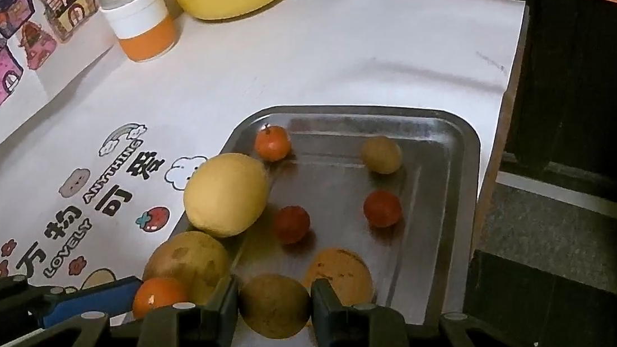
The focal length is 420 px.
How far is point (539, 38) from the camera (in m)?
0.69
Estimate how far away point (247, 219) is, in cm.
28.2
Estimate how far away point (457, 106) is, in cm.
32.4
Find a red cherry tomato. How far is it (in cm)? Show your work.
Location: (382, 209)
Endpoints: (374, 192), (391, 226)
Span in pixels = sqrt((391 - 374)^2 + (226 - 192)^2) = 38 px
True span ≈ 2.5 cm
Distance from the camera = focal length * true span / span in pixels = 420 * 2.5 / 38 = 27.6 cm
